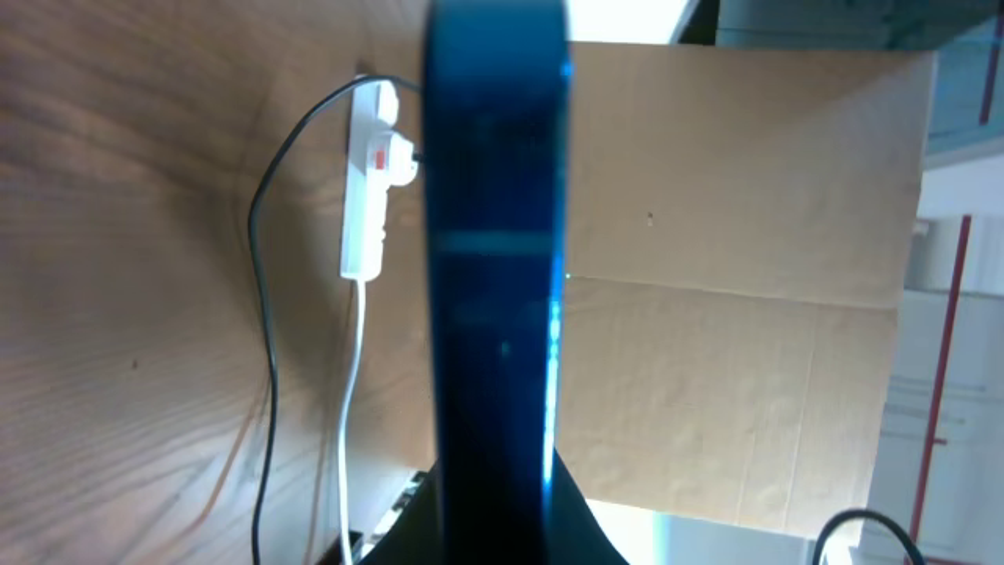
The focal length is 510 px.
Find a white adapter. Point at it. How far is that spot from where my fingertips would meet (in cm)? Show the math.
Where the fingertips would meet: pixel (501, 463), depth: about 9.5 cm
White adapter: pixel (381, 167), depth: about 49.3 cm
Forward = object depth - fingertip depth = 49.3 - 9.5 = 39.8 cm
Right of the fingertips: about -11.9 cm
Down from the fingertips: about -14.6 cm
Distance = sqrt(forward^2 + right^2 + down^2) = sqrt(39.8^2 + (-11.9)^2 + (-14.6)^2) = 44.0 cm
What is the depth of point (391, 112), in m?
0.525
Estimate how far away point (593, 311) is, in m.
0.912
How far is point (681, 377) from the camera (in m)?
0.892
